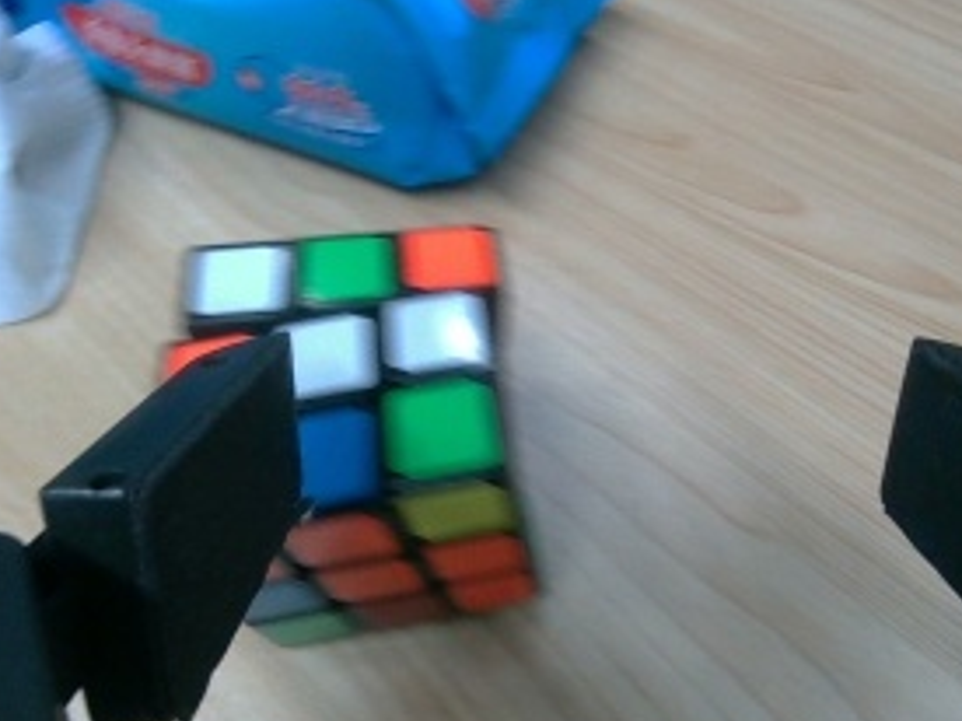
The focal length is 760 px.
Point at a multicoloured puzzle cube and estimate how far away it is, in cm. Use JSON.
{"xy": [407, 547], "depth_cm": 13.2}
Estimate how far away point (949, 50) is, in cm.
27.1
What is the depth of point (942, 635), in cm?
15.3
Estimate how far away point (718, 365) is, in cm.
19.3
